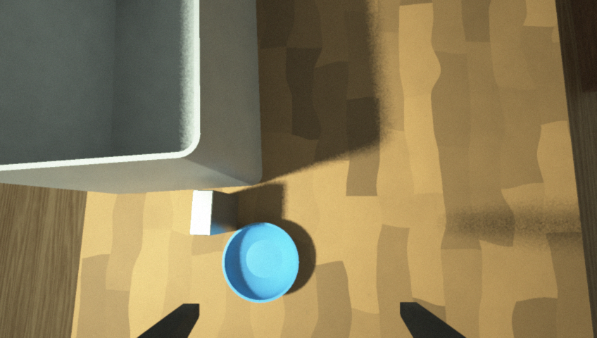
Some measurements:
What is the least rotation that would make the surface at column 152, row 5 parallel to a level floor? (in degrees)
Approximately 0 degrees
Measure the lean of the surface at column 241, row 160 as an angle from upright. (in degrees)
Approximately 0 degrees
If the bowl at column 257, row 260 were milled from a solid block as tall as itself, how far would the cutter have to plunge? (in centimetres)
Approximately 2 cm
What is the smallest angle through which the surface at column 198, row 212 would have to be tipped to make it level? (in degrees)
Approximately 0 degrees
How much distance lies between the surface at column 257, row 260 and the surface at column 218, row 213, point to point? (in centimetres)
Approximately 9 cm
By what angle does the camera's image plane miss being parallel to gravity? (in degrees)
Approximately 80 degrees
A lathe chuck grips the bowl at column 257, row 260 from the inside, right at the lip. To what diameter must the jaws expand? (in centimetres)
Approximately 8 cm
